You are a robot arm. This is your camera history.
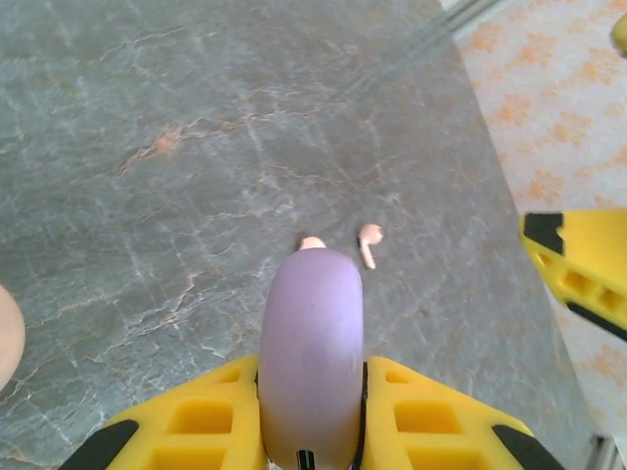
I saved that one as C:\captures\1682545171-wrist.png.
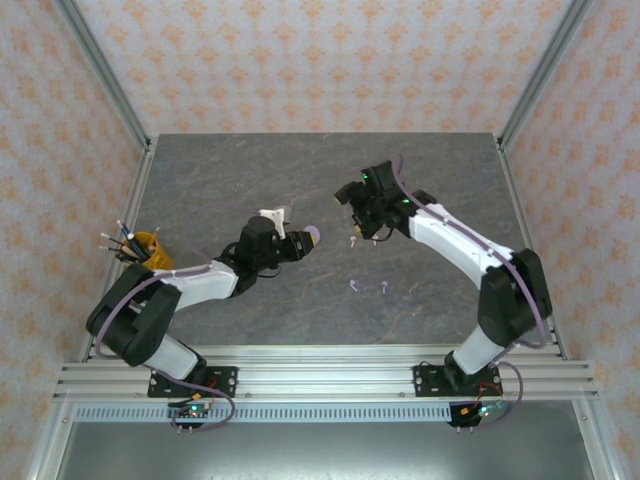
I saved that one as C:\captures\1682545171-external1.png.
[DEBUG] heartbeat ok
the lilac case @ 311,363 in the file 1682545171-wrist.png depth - 67 millimeters
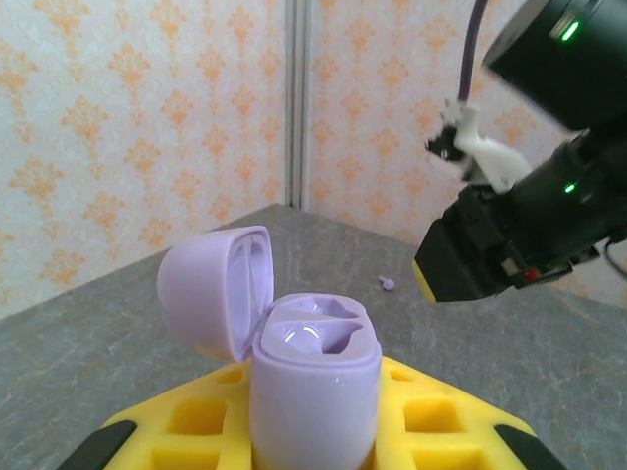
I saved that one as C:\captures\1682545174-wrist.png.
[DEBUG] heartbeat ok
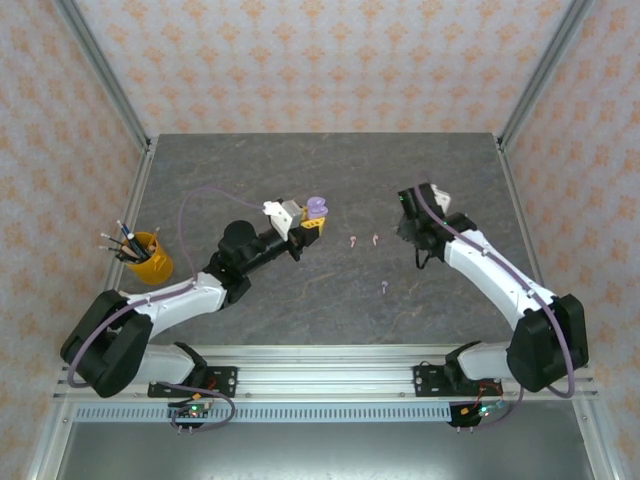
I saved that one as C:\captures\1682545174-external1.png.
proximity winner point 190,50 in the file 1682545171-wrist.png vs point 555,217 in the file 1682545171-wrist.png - point 555,217 in the file 1682545171-wrist.png
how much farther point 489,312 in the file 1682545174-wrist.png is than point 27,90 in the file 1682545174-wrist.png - 92 millimeters
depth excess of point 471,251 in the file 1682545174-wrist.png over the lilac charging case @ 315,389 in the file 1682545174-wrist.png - 203 millimeters
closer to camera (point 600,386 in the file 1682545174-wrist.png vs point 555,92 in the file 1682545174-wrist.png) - point 555,92 in the file 1682545174-wrist.png
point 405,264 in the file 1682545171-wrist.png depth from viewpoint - 329 millimeters
